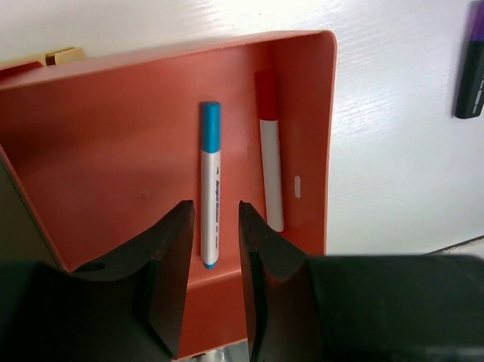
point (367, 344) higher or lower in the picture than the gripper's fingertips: lower
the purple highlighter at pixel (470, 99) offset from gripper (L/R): right by 23.8 cm
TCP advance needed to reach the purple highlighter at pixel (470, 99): 15.7 cm
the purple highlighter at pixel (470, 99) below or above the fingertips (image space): above
